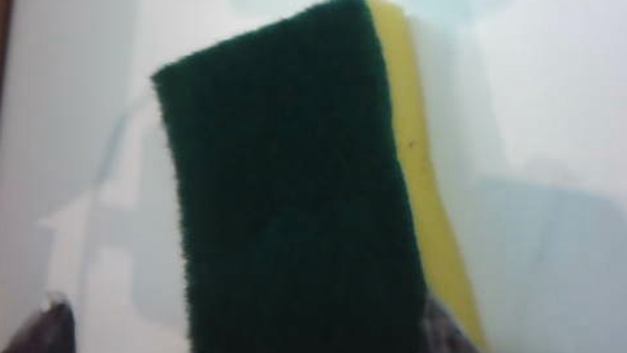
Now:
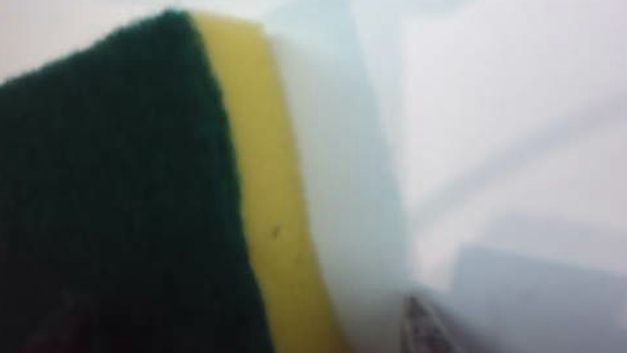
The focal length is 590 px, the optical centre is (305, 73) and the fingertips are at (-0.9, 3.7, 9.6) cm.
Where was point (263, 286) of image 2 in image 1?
[405, 174]
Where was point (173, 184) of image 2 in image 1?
[347, 103]
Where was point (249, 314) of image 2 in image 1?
[396, 188]
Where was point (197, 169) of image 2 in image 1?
[364, 94]
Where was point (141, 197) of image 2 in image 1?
[324, 112]
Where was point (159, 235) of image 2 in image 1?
[336, 134]
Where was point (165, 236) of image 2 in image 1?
[340, 135]
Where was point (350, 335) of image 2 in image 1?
[455, 229]
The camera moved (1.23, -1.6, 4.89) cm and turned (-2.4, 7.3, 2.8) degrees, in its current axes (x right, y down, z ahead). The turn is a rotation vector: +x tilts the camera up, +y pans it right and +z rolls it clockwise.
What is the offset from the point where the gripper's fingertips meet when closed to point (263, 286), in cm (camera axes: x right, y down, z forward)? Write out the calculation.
In image 1: (405, 174)
Lens distortion: small
Corrected for the turn = (405, 174) rotated by (2.4, -7.3, -2.8) degrees = (333, 144)
Disparity in y = 144 - 286 = -142 px
Pixels from centre = 144 - 73 = 71 px
Depth = (focal length * move down - pixels from centre * move ahead) / disparity = (590 * (-1.6) - 71 * 4.89) / (-142) = (-944 - 347.19) / (-142) = -1291.19 / (-142) = 9.1 cm
Right of the camera = (x - centre x) * depth / focal length = (263 - 305) * 9.1 / 590 = -0.6 cm
Down from the camera = (y - centre y) * depth / focal length = (286 - 73) * 9.1 / 590 = 3.3 cm
From the fingertips = (right, down, depth) - fingertips = (-0.6, 3.3, 9.1) - (-0.9, 3.7, 9.6) = (0.3, -0.4, -0.5) cm
Between the fingers? yes
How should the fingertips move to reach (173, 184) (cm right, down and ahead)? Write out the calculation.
In image 1: (347, 103)
Lens distortion: small
Corrected for the turn = (347, 103) rotated by (2.4, -7.3, -2.8) degrees = (273, 78)
Disparity in y = 78 - 184 = -106 px
Pixels from centre = 78 - 73 = 5 px
Depth = (focal length * move down - pixels from centre * move ahead) / disparity = (590 * (-1.6) - 5 * 4.89) / (-106) = (-944 - 24.45) / (-106) = -968.45 / (-106) = 9.1 cm
Right of the camera = (x - centre x) * depth / focal length = (173 - 305) * 9.1 / 590 = -2.0 cm
Down from the camera = (y - centre y) * depth / focal length = (184 - 73) * 9.1 / 590 = 1.7 cm
From the fingertips = (right, down, depth) - fingertips = (-2.0, 1.7, 9.1) - (-0.9, 3.7, 9.6) = (-1.1, -2.0, -0.5) cm
Between the fingers? no
